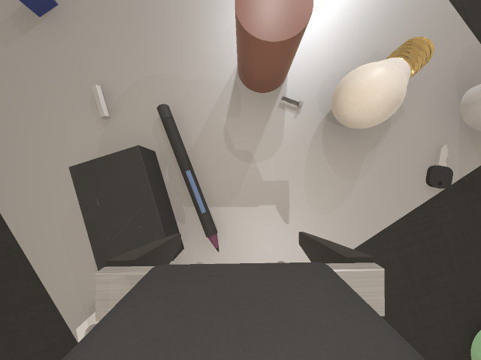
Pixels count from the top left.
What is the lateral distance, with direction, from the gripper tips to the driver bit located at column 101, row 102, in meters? Left by 0.133 m
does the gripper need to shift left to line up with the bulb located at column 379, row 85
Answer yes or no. No
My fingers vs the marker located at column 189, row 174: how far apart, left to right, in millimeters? Left by 46 mm
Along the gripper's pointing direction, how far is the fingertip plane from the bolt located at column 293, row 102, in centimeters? 2.5 cm
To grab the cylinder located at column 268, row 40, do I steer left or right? Right
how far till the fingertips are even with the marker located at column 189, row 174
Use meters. 0.018 m
